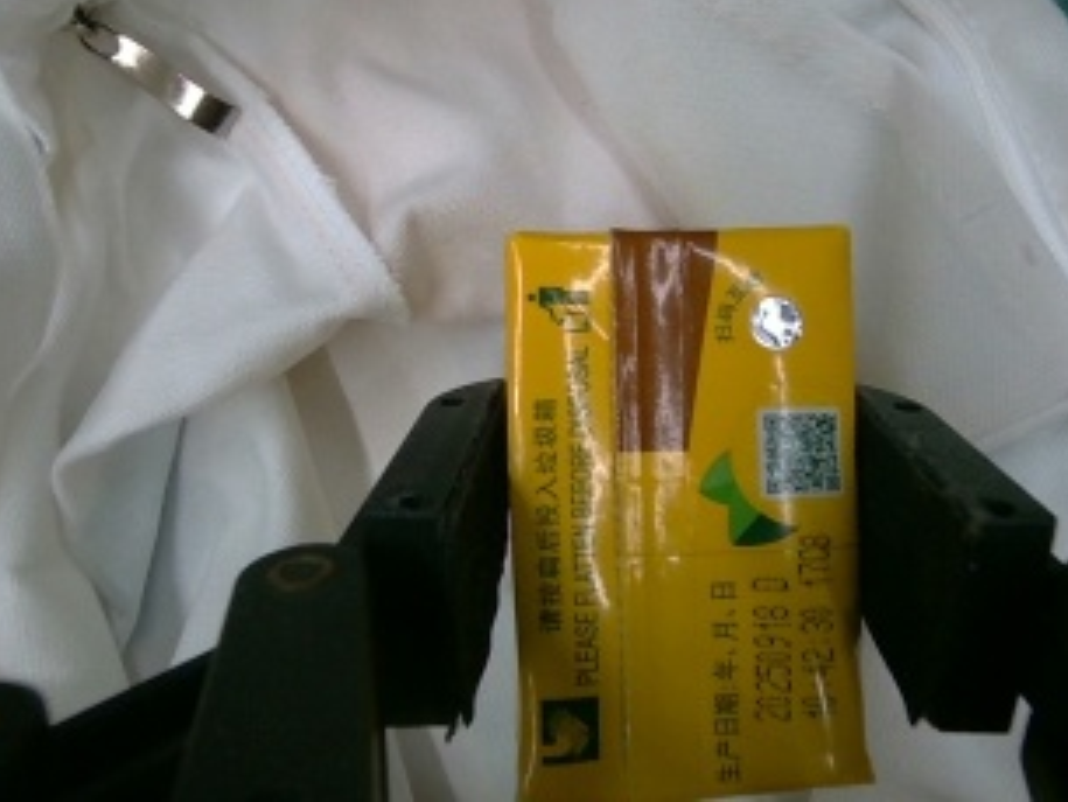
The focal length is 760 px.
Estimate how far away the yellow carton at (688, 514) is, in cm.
7.7
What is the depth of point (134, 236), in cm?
16.6
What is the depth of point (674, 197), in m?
0.171
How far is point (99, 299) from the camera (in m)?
0.160
